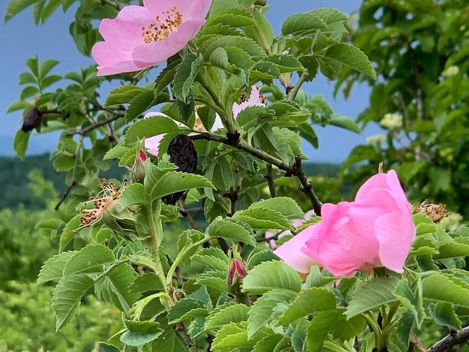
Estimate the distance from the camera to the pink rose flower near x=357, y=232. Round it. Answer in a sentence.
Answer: From the viewpoint of this photo, the pink rose flower near x=357, y=232 is 0.27 m away.
